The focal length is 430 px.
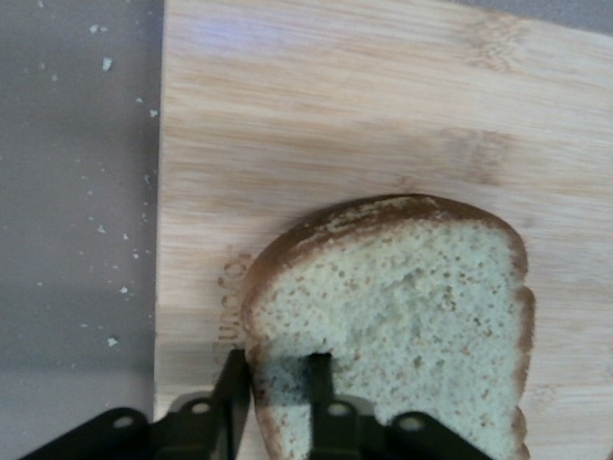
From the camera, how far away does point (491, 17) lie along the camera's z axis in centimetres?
12.9

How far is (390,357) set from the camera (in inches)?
6.11

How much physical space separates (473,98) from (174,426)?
13.2cm

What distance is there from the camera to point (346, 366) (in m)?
0.153

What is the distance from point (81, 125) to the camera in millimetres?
135

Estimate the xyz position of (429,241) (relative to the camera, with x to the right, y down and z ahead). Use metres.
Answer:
(0.040, 0.004, 0.139)

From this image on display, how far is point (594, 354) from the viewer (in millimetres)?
198

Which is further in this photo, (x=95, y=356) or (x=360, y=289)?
(x=95, y=356)

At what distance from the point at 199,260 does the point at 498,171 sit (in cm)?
10.9

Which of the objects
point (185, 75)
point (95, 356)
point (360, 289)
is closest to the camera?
point (185, 75)

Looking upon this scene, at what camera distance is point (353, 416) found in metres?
0.116

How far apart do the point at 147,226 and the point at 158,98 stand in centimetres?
4.5

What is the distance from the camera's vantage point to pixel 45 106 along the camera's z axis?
0.131m

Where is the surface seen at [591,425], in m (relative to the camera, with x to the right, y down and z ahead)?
(0.147, 0.101, 0.220)

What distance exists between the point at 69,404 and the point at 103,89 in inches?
5.15

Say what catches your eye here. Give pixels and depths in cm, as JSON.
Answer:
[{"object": "wooden cutting board", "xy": [340, 97], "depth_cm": 13.1}]

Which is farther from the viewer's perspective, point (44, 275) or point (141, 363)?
point (141, 363)

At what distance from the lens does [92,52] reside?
0.127 meters
